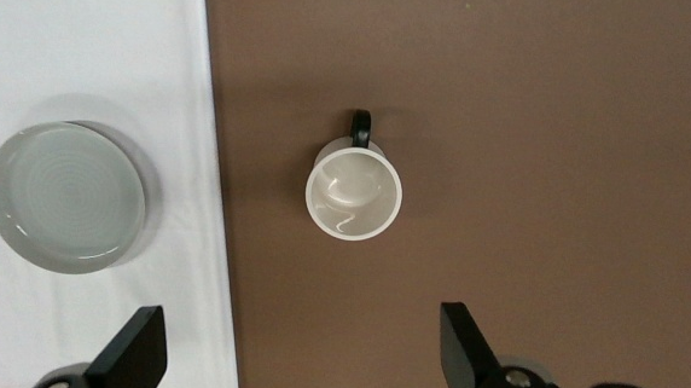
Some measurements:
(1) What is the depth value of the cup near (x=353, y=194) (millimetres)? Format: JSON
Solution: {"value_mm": 546}
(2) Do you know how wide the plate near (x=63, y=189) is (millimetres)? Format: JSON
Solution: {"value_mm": 186}
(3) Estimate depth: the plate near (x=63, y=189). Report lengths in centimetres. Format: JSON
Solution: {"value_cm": 55.1}
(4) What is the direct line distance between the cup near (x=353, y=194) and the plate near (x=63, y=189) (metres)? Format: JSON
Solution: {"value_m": 0.344}
